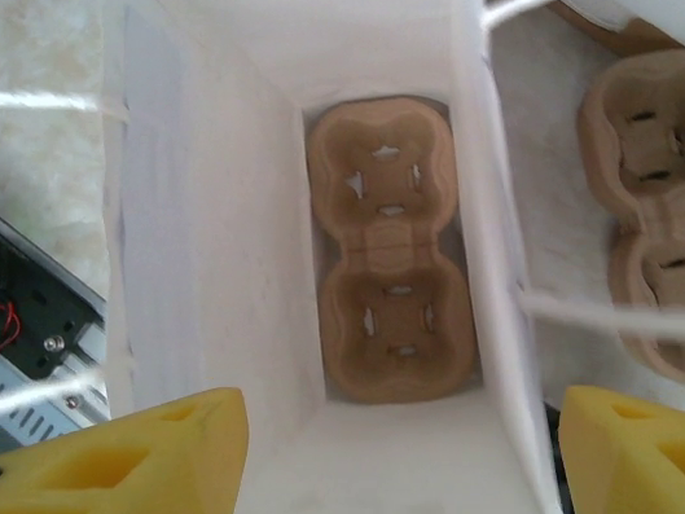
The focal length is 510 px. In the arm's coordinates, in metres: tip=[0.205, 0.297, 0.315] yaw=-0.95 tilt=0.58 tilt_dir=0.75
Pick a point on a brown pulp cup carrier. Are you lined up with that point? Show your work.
Brown pulp cup carrier: at (395, 311)
Going straight down, the gripper lands at: (433, 315)
Gap right in the picture ~ -0.029 m
Gap up in the picture ~ 0.002 m
Picture right, in the arm's axes = (cos(yaw), sin(yaw)) = (cos(-0.95), sin(-0.95)) = (0.582, -0.813)
Picture up, in the arm's axes = (-sin(yaw), cos(yaw)) = (0.813, 0.582)
Move = gap right * picture right + gap up * picture up = -0.029 * (0.582, -0.813) + 0.002 * (0.813, 0.582) = (-0.015, 0.025) m
New position = tip + move = (0.205, 0.297) + (-0.015, 0.025) = (0.190, 0.322) m
Length of the move = sqrt((-0.015)**2 + 0.025**2) = 0.029 m
Lined up (within 0.02 m)? 0.029 >= 0.02, so no
